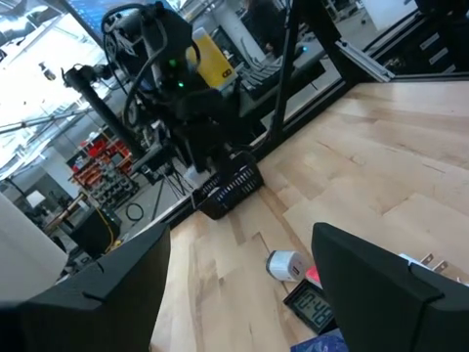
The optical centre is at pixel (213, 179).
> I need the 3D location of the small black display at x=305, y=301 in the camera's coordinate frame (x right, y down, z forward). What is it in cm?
[8.8, 11.8, 30.3]
